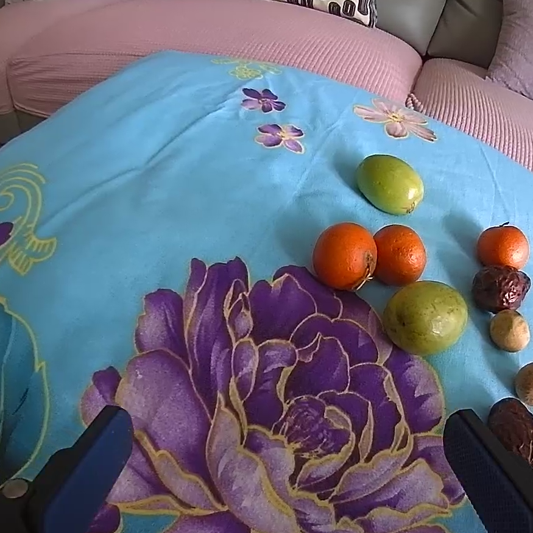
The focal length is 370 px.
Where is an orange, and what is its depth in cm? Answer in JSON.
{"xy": [345, 253], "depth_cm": 18.2}
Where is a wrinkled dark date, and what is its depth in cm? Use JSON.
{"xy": [514, 424], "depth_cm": 14.2}
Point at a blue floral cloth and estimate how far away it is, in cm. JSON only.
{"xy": [287, 511], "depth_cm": 12.9}
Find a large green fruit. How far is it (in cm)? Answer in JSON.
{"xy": [388, 182], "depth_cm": 23.3}
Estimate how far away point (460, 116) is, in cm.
42.6
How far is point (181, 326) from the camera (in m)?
0.166
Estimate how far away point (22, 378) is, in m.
0.134
